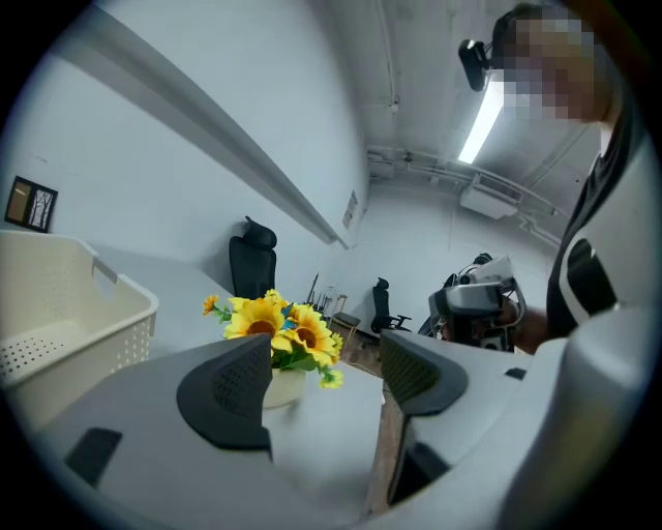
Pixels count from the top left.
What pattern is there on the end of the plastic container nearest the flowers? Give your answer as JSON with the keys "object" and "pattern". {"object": "plastic container", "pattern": "rows of small round holes"}
The spot at pixel 342,328 — depth? 8.1 ft, roughly.
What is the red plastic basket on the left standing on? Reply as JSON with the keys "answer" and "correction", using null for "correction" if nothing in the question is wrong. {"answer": "a pale table", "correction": "the basket is cream or off-white, not red"}
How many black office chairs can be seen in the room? Two black office chairs can be seen.
